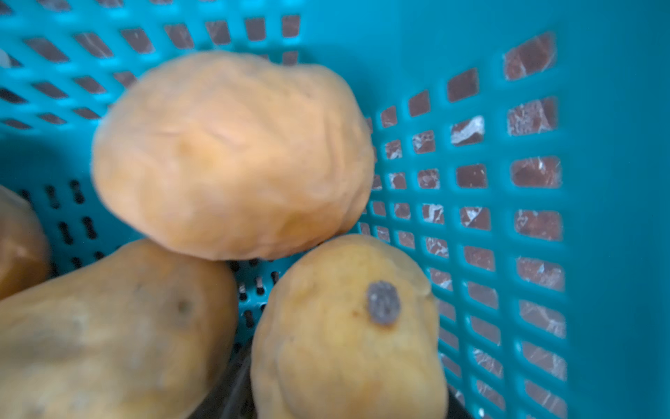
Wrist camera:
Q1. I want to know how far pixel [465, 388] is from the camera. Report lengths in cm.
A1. approx. 8.3 cm

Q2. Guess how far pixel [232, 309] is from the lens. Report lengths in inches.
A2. approx. 3.8 in

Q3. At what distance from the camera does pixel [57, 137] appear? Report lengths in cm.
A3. approx. 9.3 cm

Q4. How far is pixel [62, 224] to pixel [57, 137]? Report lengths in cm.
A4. approx. 3.4 cm

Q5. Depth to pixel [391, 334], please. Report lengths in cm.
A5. approx. 5.6 cm

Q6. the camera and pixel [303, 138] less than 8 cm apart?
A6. yes

